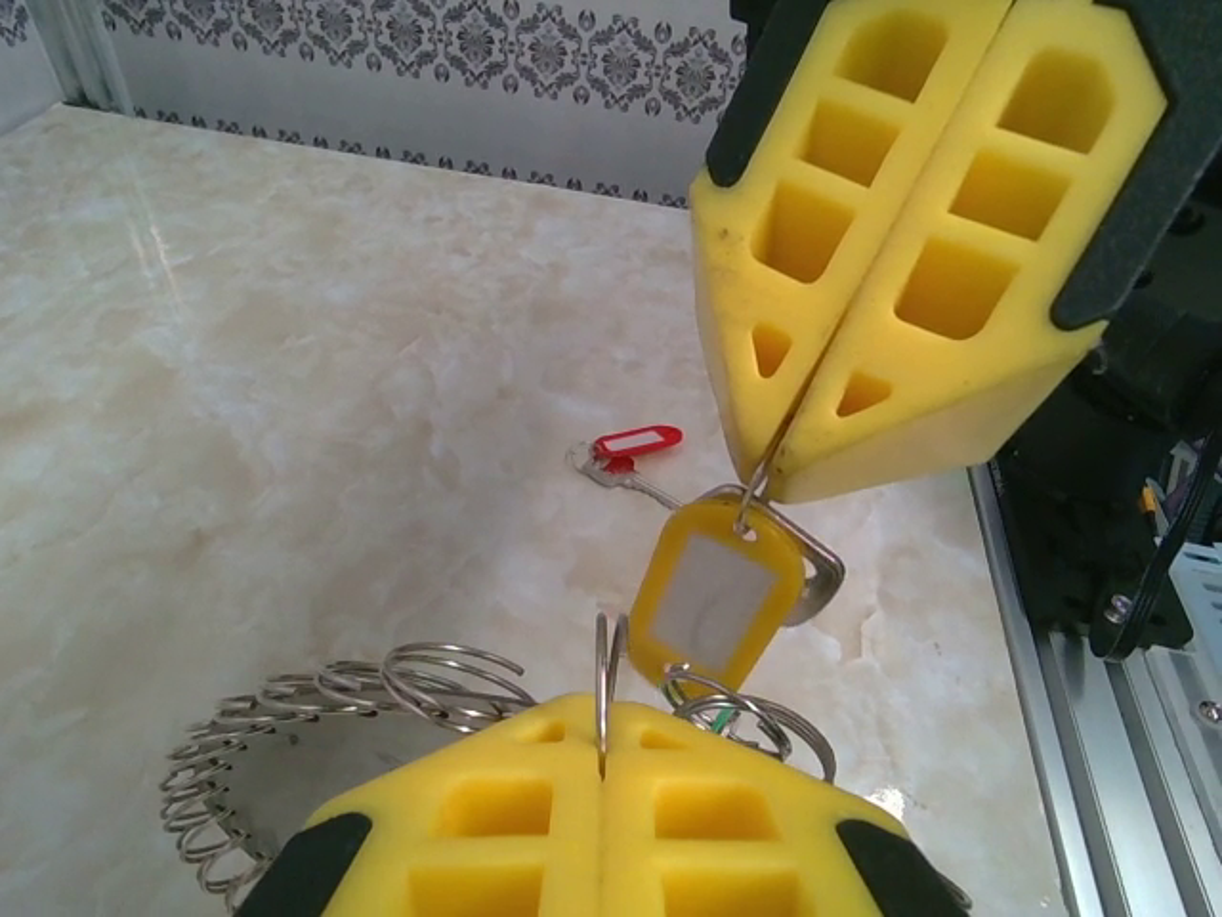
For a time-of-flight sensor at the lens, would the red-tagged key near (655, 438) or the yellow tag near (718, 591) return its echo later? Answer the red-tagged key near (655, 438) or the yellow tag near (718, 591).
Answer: the red-tagged key
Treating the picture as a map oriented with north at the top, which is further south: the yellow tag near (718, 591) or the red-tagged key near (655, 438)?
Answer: the yellow tag
